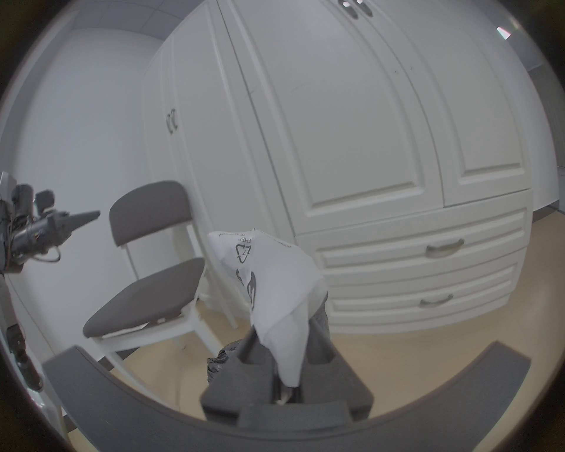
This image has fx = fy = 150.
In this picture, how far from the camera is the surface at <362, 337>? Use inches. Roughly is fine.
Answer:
Looks like 18 in.
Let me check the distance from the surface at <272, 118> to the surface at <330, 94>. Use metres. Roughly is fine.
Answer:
approx 0.16 m
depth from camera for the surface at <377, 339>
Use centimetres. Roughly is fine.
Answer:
Approximately 42 cm.
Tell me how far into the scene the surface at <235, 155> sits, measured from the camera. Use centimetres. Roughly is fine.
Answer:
Maybe 43 cm.
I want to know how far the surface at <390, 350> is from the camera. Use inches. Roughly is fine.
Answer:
That's 14 in.
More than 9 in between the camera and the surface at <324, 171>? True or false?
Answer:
True
